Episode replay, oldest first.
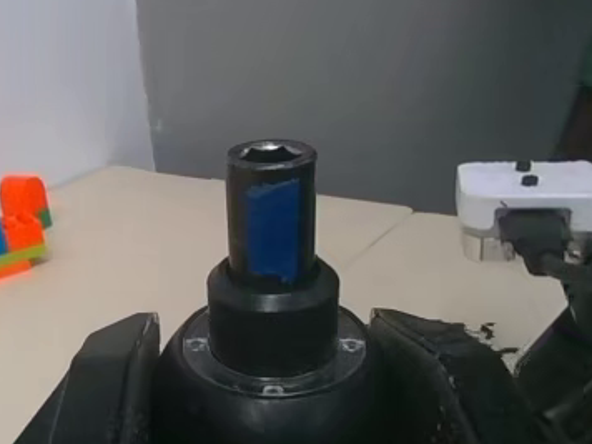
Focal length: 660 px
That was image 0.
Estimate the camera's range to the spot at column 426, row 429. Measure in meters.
0.076

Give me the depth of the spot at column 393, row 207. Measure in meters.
0.622

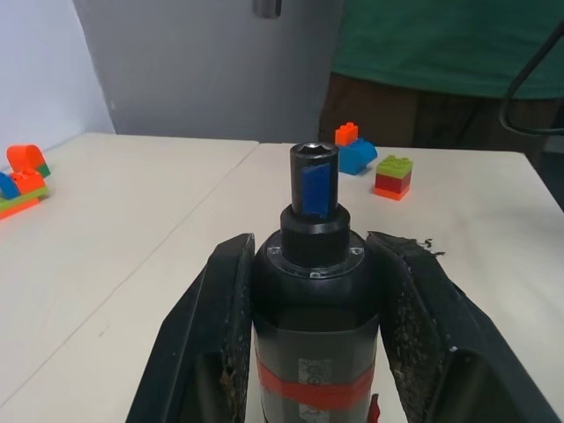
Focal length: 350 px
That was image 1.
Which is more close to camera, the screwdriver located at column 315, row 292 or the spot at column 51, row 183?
screwdriver located at column 315, row 292

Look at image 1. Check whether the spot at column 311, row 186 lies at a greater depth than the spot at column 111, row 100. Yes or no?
no

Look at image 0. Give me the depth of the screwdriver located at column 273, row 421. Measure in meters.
0.075

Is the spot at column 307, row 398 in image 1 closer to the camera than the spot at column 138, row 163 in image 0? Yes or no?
yes

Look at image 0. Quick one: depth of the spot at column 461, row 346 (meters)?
0.080

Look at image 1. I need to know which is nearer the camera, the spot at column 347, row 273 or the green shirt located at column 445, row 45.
spot at column 347, row 273

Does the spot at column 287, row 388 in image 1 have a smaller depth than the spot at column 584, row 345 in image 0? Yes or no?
yes

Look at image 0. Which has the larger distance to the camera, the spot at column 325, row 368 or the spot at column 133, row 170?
spot at column 133, row 170

